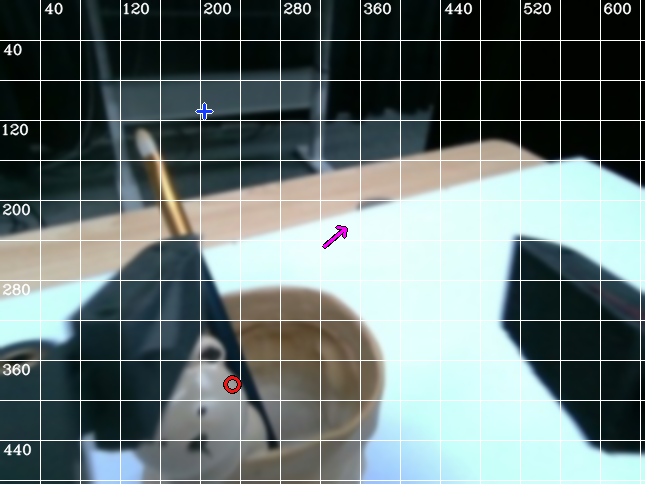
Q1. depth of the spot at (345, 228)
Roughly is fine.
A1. About 34 cm.

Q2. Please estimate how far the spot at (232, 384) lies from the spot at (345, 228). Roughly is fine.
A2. About 24 cm.

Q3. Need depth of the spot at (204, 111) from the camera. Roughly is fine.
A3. About 162 cm.

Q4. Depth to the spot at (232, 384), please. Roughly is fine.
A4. About 11 cm.

